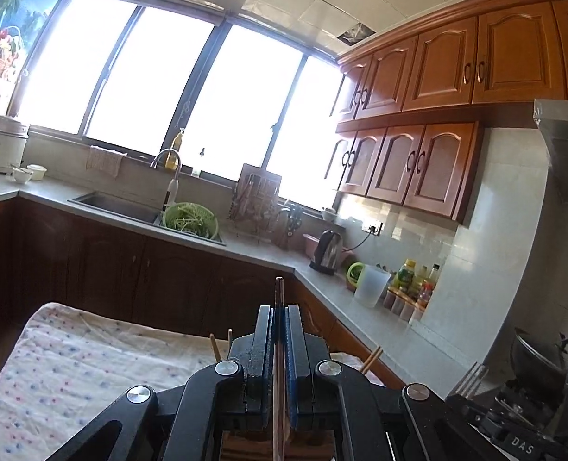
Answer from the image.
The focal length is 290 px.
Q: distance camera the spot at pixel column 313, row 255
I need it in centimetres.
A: 168.2
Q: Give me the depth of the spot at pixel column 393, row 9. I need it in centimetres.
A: 112.5
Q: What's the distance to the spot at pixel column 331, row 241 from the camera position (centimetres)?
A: 152.4
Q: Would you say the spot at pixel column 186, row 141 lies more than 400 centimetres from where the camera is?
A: Nope.
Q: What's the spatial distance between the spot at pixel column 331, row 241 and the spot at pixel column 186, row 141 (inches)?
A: 43.7
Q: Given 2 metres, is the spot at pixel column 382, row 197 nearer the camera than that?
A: Yep.
